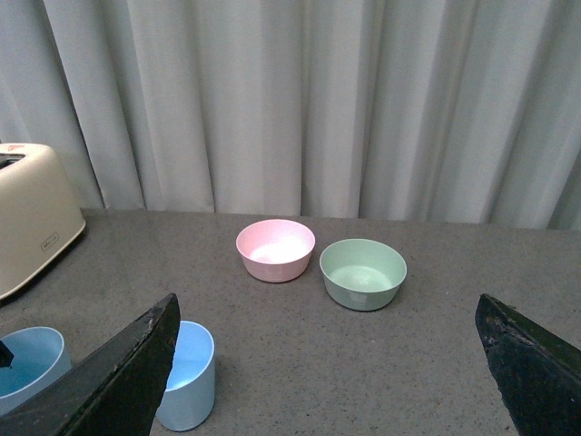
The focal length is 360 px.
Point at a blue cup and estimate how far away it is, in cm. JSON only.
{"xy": [186, 404], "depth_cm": 31.8}
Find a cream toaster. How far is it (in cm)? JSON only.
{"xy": [41, 218], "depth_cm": 54.1}
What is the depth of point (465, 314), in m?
0.48
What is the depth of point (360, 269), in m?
0.55
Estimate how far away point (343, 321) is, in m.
0.47
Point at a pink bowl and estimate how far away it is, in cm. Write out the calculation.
Pixel: (275, 247)
Opposite edges: (239, 250), (311, 250)
Size in pixels = 311 - 239 = 72 px
Physical size ≈ 11.3 cm
Distance from the camera = focal length × physical size / size in pixels = 360 × 11.3 / 72 = 56.5 cm
